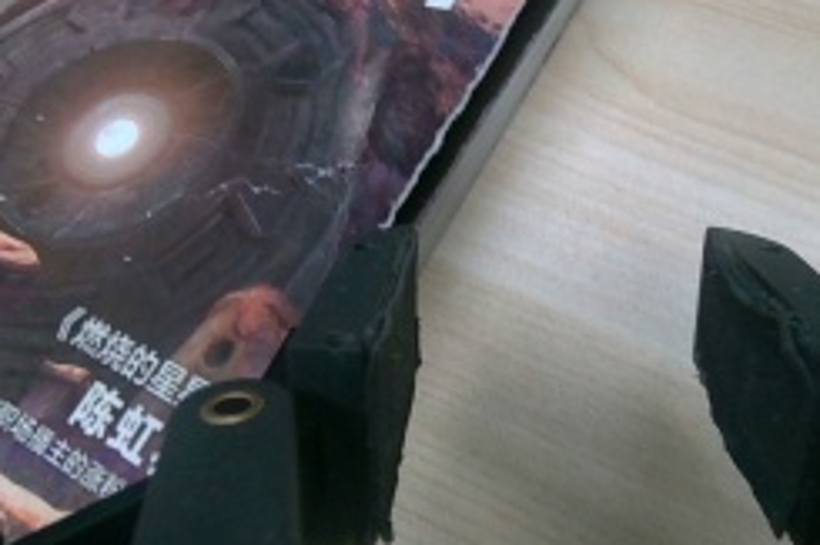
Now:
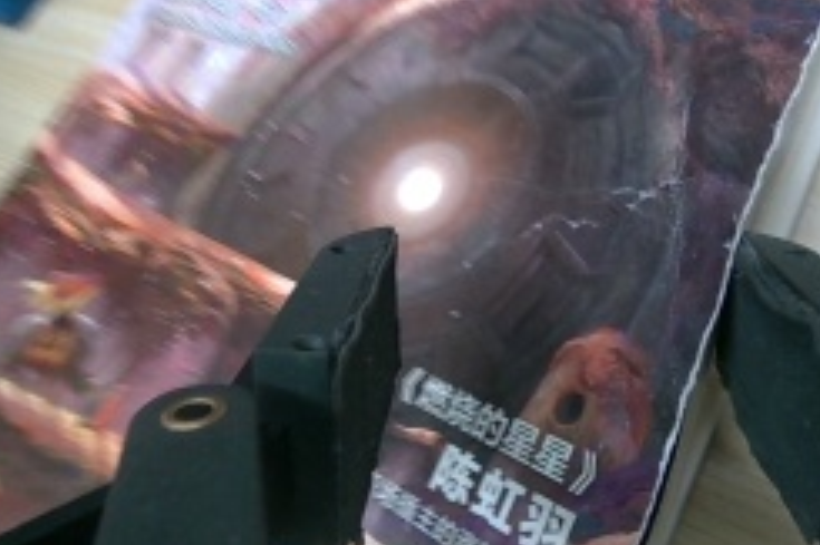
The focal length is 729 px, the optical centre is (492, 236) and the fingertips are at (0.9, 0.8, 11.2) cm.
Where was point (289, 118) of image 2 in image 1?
out of view
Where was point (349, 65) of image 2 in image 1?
[69, 7]
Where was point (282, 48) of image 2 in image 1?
out of view
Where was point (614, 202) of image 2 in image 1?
[295, 174]
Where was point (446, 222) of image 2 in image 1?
[136, 172]
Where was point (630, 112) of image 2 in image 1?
[326, 97]
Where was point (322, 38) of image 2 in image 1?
out of view
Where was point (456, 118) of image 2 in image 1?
[167, 75]
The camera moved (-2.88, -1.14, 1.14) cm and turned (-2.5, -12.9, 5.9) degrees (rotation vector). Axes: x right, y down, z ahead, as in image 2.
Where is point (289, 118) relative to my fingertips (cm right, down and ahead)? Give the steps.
Match in image 1: out of view, so can't triangulate
Depth by eye ~ 16.4 cm
Right of the camera = (x - centre x) * depth / focal length = (289 - 492) * 16.4 / 729 = -4.6 cm
Down from the camera = (y - centre y) * depth / focal length = (118 - 236) * 16.4 / 729 = -2.7 cm
From the fingertips = (right, down, depth) - fingertips = (-4.6, -2.7, 16.4) - (0.9, 0.8, 11.2) = (-5.5, -3.5, 5.2) cm
Between the fingers? no
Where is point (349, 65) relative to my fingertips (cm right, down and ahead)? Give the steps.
Match in image 1: (69, 7)
Lens distortion: small
Without the rotation = (69, 7) rotated by (2.5, 12.9, -5.9) degrees = (242, 29)
Parallax in x = 242 - 349 = -107 px
Pixels from centre = 242 - 492 = -250 px
Depth = (focal length * move right - pixels from centre * move ahead) / parallax = (729 * (-2.88) - (-250) * 1.14) / (-107) = (-2099.52 - (-285)) / (-107) = -1814.52 / (-107) = 17.0 cm
Right of the camera = (x - centre x) * depth / focal length = (349 - 492) * 17.0 / 729 = -3.3 cm
Down from the camera = (y - centre y) * depth / focal length = (65 - 236) * 17.0 / 729 = -4.0 cm
From the fingertips = (right, down, depth) - fingertips = (-3.3, -4.0, 17.0) - (0.9, 0.8, 11.2) = (-4.2, -4.8, 5.8) cm
Between the fingers? no
